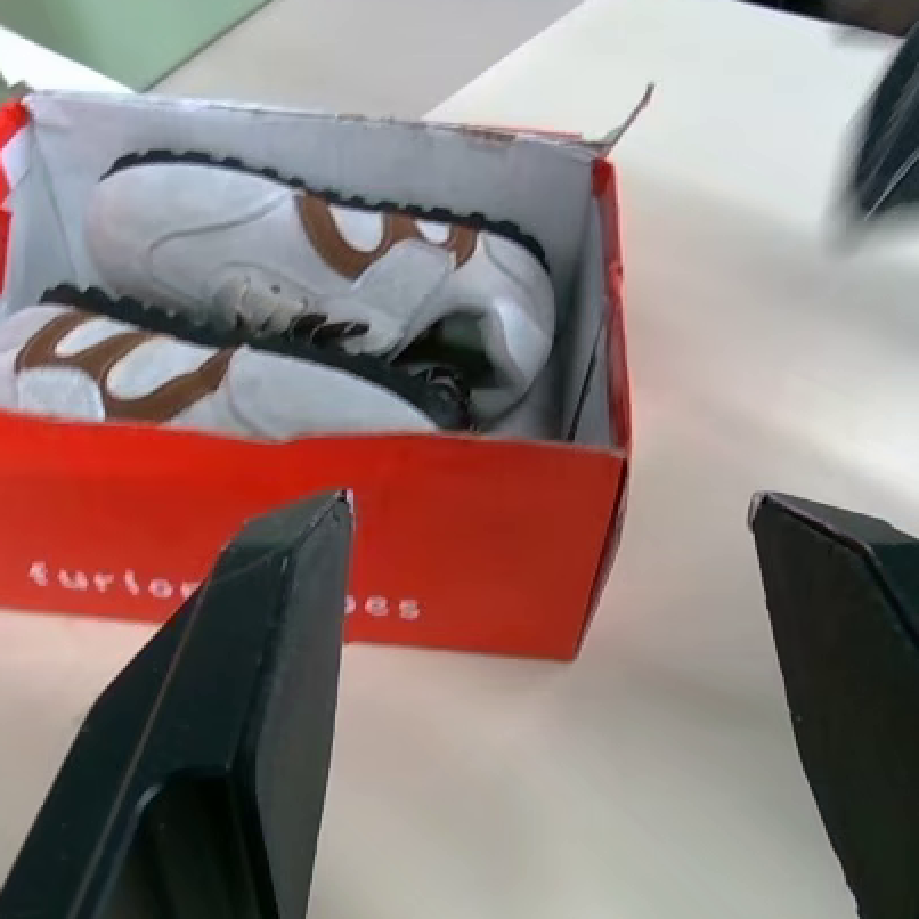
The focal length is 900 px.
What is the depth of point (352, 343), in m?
0.260
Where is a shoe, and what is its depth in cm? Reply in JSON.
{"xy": [194, 236], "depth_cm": 26.5}
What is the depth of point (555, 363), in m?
0.297
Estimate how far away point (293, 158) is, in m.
0.282
